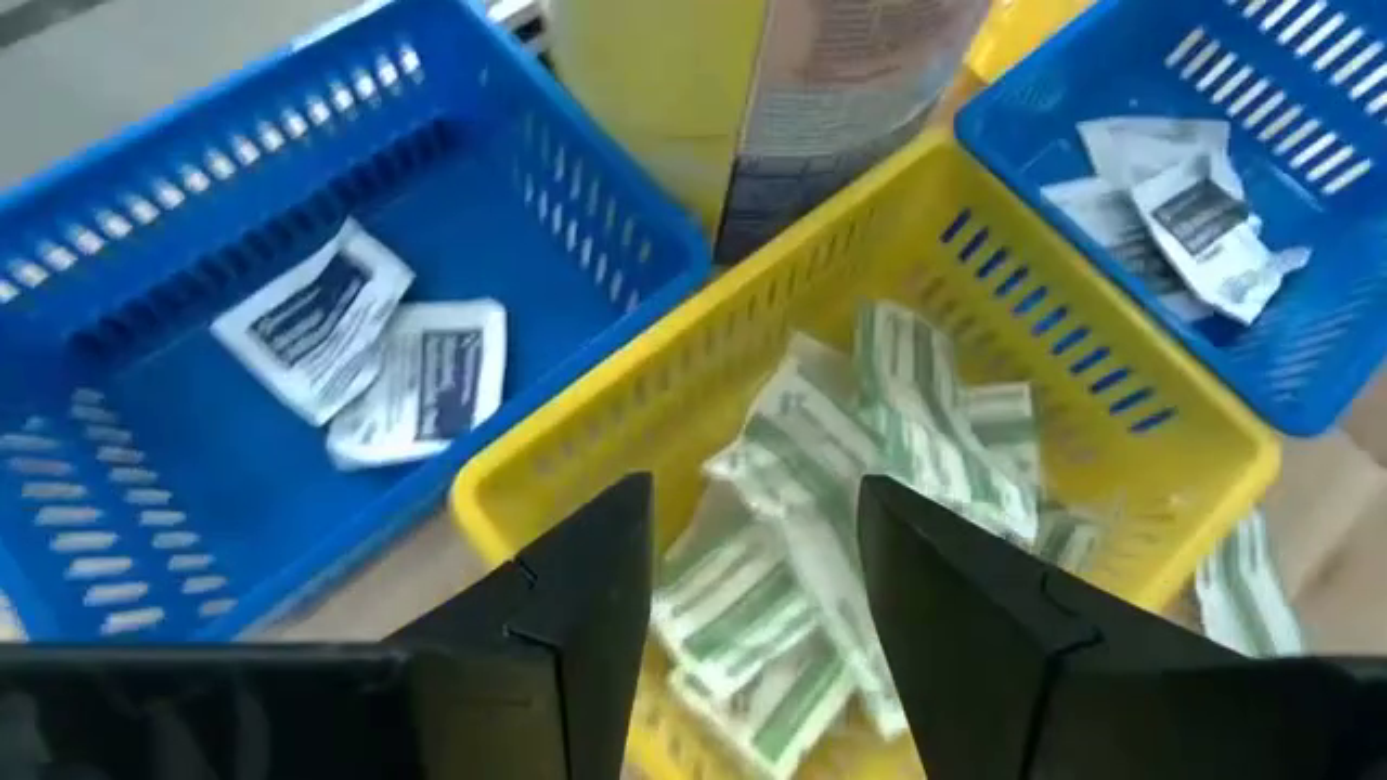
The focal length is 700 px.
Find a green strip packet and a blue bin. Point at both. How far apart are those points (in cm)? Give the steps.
Green strip packet: at (772, 722), depth: about 15.8 cm
Blue bin: at (189, 518), depth: about 18.3 cm
Offset across the image: about 15.7 cm
Depth offset = 18.3 - 15.8 = 2.5 cm
Distance = sqrt(offset across the image^2 + depth offset^2) = sqrt(15.7^2 + 2.5^2) = 15.9 cm
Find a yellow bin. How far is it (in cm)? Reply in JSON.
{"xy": [926, 239], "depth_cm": 20.0}
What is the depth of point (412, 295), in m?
0.210
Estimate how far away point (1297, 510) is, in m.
0.214
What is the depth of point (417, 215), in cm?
21.8
